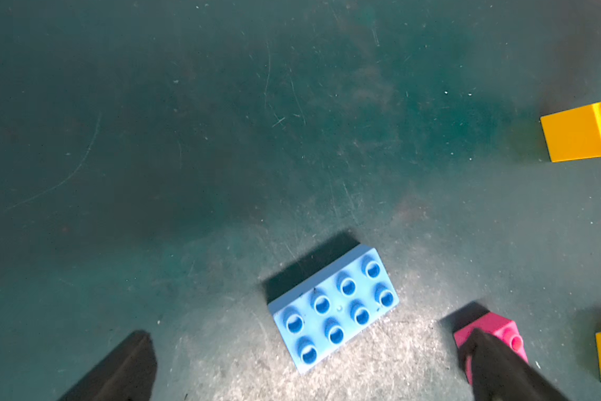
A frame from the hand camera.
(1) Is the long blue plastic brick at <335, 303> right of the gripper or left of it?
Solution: right
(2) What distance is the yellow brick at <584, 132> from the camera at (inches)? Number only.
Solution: 8.8
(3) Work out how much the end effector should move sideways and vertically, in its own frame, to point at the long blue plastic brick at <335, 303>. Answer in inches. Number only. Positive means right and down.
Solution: 0.5, 2.2
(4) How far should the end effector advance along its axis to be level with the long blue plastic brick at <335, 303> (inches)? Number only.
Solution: 2.6
